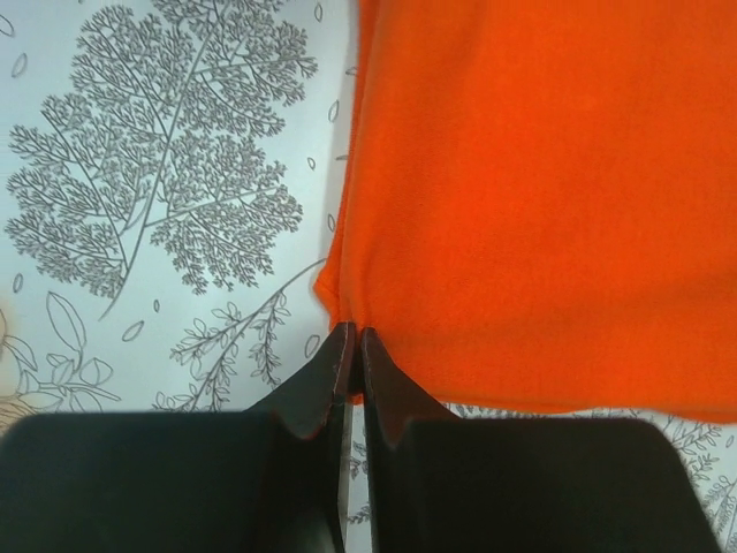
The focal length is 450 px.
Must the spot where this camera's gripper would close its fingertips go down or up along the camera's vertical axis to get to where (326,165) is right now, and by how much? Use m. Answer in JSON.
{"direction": "up", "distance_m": 0.058}

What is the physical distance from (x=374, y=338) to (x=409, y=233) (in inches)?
1.73

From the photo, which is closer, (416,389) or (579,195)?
(416,389)

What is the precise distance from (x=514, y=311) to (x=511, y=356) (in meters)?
0.016

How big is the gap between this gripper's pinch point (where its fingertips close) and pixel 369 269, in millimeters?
23

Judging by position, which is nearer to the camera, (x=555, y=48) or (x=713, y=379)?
(x=555, y=48)

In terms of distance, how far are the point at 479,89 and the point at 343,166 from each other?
0.170 feet

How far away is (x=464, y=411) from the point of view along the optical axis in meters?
0.169

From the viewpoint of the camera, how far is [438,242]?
157 millimetres

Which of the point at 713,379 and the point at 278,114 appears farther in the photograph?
the point at 713,379

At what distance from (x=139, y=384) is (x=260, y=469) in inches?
5.40

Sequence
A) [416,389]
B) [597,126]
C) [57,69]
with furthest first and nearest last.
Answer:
[597,126] > [57,69] > [416,389]

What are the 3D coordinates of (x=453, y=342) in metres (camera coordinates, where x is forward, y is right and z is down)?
(0.161, 0.033, 0.022)

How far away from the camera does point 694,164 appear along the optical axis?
6.47 inches

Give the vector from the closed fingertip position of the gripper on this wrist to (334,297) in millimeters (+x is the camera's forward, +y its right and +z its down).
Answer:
(9, -7, -12)

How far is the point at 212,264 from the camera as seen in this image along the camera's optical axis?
15.1 centimetres

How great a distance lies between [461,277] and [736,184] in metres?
0.110

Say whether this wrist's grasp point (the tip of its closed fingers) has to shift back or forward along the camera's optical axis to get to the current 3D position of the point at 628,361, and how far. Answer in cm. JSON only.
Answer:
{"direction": "forward", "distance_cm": 2.5}

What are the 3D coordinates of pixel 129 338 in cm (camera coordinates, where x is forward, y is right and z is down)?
(14.8, -7.6, 1.9)

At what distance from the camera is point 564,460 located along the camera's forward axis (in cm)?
3.1

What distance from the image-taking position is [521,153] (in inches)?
6.16

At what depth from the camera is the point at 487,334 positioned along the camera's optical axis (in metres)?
0.163

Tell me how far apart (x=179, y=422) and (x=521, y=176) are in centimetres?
15.1

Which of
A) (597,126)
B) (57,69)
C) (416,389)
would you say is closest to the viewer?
(416,389)

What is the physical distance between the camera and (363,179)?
149mm

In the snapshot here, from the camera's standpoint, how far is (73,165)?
0.461ft

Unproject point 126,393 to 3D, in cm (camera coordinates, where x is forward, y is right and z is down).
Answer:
(14.9, -7.8, 3.7)
